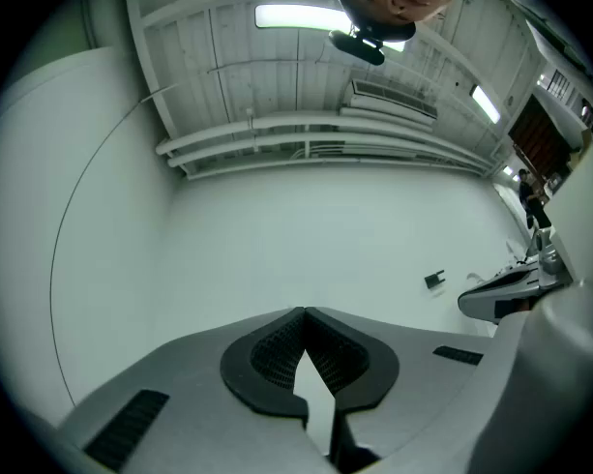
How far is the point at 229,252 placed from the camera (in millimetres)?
964

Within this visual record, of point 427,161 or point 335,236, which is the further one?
point 427,161

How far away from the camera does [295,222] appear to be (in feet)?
3.609

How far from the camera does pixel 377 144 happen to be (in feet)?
4.213

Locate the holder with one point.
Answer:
(433, 279)

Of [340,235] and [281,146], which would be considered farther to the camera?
[281,146]

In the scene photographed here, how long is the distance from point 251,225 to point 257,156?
89.0 centimetres

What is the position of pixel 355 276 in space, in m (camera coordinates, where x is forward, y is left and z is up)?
(0.923, -0.396, -0.264)

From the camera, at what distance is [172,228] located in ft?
3.381

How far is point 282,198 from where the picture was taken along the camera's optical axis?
3.961ft

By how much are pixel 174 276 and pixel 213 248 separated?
1.179ft

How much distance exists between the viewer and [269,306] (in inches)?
32.25

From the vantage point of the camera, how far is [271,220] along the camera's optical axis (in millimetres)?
1103

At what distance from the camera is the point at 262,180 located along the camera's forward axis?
4.286 ft

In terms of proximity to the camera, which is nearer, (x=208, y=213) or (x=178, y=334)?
(x=178, y=334)

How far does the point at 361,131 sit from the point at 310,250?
124.1cm

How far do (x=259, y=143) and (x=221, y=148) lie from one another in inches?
13.32

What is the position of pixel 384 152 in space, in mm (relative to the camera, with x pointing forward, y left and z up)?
(1383, -1003, 972)
